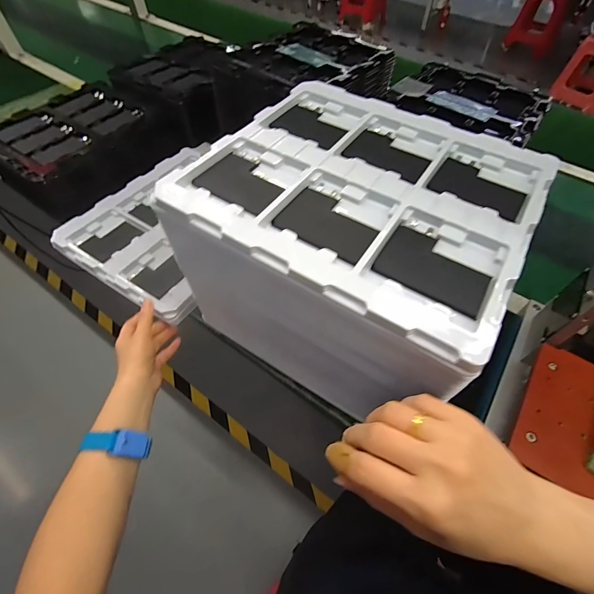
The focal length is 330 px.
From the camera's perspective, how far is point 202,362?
3.882ft

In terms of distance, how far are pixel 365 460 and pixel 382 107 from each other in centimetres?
38.9

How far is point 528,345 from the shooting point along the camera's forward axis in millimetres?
405

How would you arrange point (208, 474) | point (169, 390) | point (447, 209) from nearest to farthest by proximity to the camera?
point (447, 209) < point (208, 474) < point (169, 390)

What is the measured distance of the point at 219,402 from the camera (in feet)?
3.818

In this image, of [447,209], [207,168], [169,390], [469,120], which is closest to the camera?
[447,209]

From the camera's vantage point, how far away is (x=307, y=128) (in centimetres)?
38.6

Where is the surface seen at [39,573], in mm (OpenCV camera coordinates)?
(-210, 227, 278)

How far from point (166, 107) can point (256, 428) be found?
0.934 m

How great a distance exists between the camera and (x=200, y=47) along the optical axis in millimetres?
770

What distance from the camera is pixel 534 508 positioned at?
18.4 cm

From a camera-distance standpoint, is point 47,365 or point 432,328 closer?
point 432,328

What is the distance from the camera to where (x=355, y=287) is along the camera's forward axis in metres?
0.248

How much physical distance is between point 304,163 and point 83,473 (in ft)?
1.243

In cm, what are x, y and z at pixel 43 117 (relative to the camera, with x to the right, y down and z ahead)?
(-47.9, -34.1, 65.1)

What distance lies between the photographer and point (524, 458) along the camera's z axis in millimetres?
290

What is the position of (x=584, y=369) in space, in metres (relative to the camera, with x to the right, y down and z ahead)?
(0.299, 0.075, 0.328)

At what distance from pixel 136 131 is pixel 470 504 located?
0.767m

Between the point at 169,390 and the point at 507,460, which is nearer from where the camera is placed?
the point at 507,460

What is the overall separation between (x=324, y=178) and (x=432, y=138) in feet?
0.481

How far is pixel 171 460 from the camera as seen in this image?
104.7cm

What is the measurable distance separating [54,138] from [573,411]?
868 millimetres

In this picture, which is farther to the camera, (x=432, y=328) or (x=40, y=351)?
(x=40, y=351)
